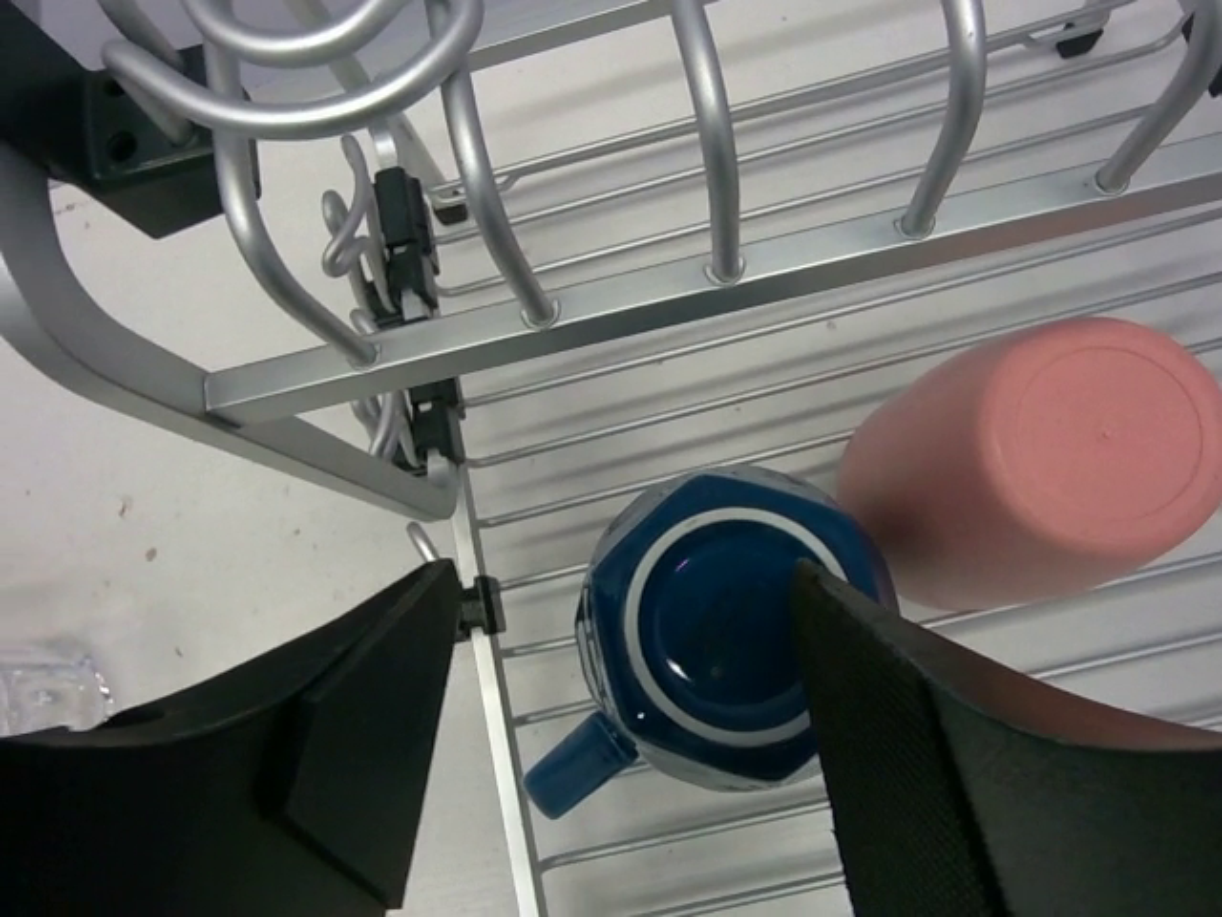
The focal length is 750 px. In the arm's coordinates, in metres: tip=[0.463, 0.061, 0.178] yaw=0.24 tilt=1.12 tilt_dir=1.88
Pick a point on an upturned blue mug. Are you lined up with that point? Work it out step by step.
Upturned blue mug: pixel (726, 621)
Going straight down, the gripper lands at: (621, 562)
Offset right in the image ≈ 0.021 m
Offset up in the image ≈ -0.012 m
Image right, in the arm's axes = (cos(yaw), sin(yaw)) = (cos(0.24), sin(0.24)) = (0.971, 0.238)
Image up, in the arm's axes = (-sin(yaw), cos(yaw)) = (-0.238, 0.971)
Move = offset right × image right + offset up × image up = 0.021 × (0.971, 0.238) + (-0.012) × (-0.238, 0.971) = (0.023, -0.007) m
Target = tip + move = (0.463, 0.061) + (0.023, -0.007) = (0.486, 0.054) m
Distance to move = √(0.023² + (-0.007)²) = 0.024 m
Lined up (within 0.02 m)? 0.024 ≥ 0.02, so no
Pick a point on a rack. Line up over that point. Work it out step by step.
Rack: pixel (631, 287)
Going straight down, the gripper lands at: (621, 562)
Offset right in the image ≈ 0.008 m
Offset up in the image ≈ 0.035 m
Image right, in the arm's axes = (cos(yaw), sin(yaw)) = (cos(0.24), sin(0.24)) = (0.971, 0.238)
Image up, in the arm's axes = (-sin(yaw), cos(yaw)) = (-0.238, 0.971)
Move = offset right × image right + offset up × image up = 0.008 × (0.971, 0.238) + 0.035 × (-0.238, 0.971) = (-0.001, 0.036) m
Target = tip + move = (0.463, 0.061) + (-0.001, 0.036) = (0.462, 0.097) m
Distance to move = √((-0.001)² + 0.036²) = 0.036 m
Lined up to begin with (within 0.02 m)? 0.036 ≥ 0.02, so no
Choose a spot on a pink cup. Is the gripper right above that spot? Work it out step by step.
Pink cup: pixel (1041, 459)
Going straight down, the gripper lands at: (621, 562)
Offset right in the image ≈ 0.086 m
Offset up in the image ≈ 0.021 m
Image right, in the arm's axes = (cos(yaw), sin(yaw)) = (cos(0.24), sin(0.24)) = (0.971, 0.238)
Image up, in the arm's axes = (-sin(yaw), cos(yaw)) = (-0.238, 0.971)
Move = offset right × image right + offset up × image up = 0.086 × (0.971, 0.238) + 0.021 × (-0.238, 0.971) = (0.079, 0.041) m
Target = tip + move = (0.463, 0.061) + (0.079, 0.041) = (0.542, 0.102) m
Distance to move = √(0.079² + 0.041²) = 0.089 m
Lined up (within 0.02 m)? 0.089 ≥ 0.02, so no
